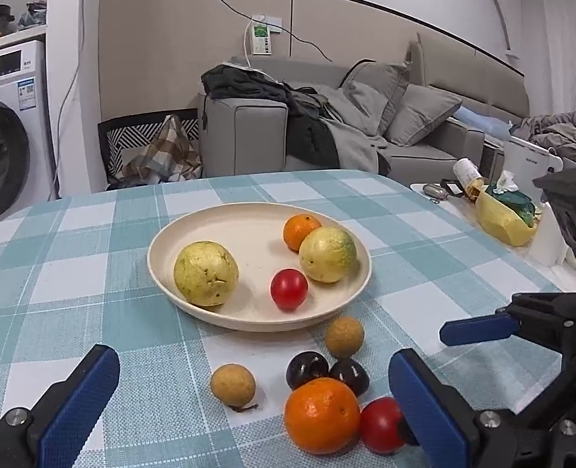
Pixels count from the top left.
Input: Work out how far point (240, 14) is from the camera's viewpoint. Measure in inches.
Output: 55.7 in
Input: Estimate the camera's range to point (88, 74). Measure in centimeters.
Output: 101.4 cm
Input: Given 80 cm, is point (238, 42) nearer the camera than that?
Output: No
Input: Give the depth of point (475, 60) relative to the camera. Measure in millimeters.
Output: 1999 mm
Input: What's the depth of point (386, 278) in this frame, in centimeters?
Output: 30.3 cm
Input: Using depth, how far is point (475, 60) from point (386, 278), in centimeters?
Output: 265.6 cm
